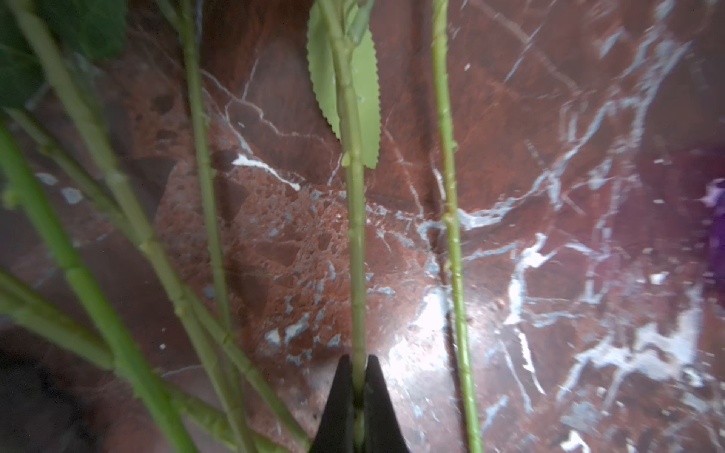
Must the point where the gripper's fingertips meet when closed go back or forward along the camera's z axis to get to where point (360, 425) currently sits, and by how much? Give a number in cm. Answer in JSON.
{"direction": "back", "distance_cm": 1.8}

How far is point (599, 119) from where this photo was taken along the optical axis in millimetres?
120

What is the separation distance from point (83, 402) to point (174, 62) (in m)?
0.125

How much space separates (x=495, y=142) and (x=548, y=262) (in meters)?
0.059

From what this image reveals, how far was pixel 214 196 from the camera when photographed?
9.9 cm

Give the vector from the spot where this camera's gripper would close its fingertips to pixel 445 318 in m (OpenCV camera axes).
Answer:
(0.039, -0.012, 0.021)

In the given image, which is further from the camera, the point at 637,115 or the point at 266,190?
the point at 637,115

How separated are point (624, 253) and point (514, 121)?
0.085 meters

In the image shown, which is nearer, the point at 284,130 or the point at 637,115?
the point at 284,130

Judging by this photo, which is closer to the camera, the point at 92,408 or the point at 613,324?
the point at 92,408

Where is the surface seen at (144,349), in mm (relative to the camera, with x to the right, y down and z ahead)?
(-85, 45, 99)

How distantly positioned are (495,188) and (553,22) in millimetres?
75

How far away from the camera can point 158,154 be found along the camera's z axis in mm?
96

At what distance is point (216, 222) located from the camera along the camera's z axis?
0.100 meters

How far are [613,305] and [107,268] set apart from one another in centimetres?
22.5

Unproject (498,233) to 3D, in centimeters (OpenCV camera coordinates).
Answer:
(6.3, 0.3, 11.6)

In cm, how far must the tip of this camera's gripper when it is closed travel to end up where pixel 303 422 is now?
4.0

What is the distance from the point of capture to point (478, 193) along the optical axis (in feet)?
0.374

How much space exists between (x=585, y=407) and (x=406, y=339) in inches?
4.00

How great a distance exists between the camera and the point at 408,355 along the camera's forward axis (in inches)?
4.48

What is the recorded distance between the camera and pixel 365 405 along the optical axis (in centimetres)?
7.0

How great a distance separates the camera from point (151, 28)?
9.3 centimetres

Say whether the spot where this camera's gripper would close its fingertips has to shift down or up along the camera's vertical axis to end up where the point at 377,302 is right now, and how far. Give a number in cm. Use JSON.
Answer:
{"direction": "up", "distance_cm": 2.0}

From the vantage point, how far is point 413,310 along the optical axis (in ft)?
0.371

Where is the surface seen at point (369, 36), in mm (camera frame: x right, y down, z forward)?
(3, -71, 102)
